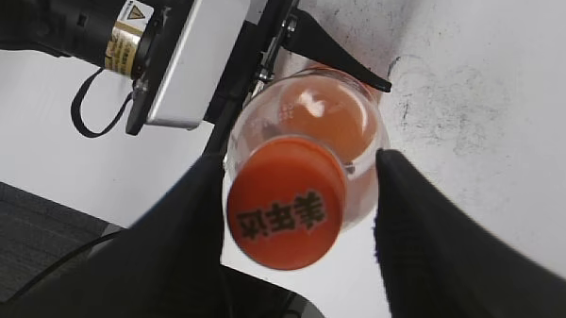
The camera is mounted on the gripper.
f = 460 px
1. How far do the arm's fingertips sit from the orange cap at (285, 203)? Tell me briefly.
The separation between the fingertips and the orange cap at (285, 203) measures 0.011 m.
